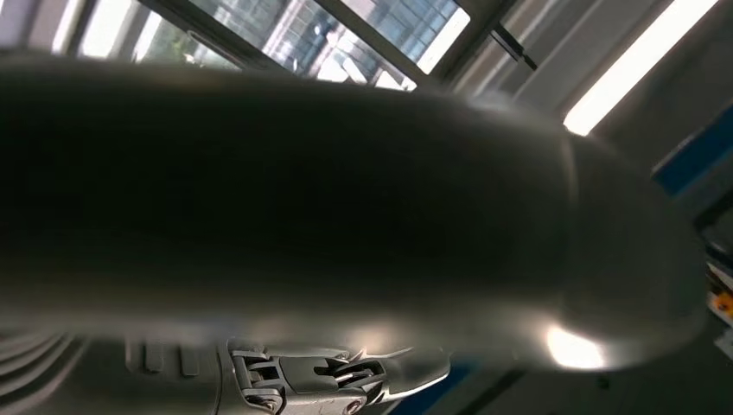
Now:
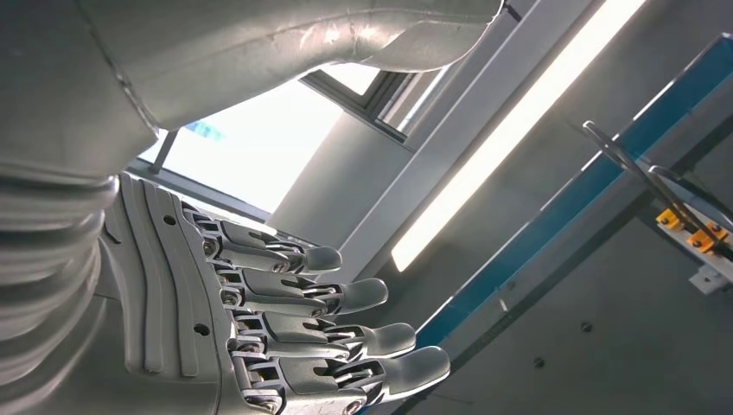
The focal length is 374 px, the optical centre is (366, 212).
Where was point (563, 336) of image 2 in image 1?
[578, 391]
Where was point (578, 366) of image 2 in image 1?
out of view
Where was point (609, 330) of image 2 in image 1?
[628, 389]
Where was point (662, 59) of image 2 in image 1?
[678, 112]
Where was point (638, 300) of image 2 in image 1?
[659, 358]
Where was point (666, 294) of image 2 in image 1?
[690, 353]
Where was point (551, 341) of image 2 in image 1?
[566, 396]
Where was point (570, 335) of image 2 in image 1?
[586, 390]
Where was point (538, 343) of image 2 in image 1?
[552, 397]
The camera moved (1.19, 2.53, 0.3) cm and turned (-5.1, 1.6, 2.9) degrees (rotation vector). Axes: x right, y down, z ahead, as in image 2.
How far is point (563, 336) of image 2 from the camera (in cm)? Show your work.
In image 1: (578, 391)
Lens distortion: small
Without the rotation = (578, 391) rotated by (5.1, -1.6, -2.9) degrees = (565, 339)
Parallax in y = 339 - 336 = 3 px, too small to triangulate
Estimated depth ≈ 214.0 cm
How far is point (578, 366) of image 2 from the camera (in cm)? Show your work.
In image 1: out of view, so can't triangulate
Estimated depth ≈ 208.7 cm
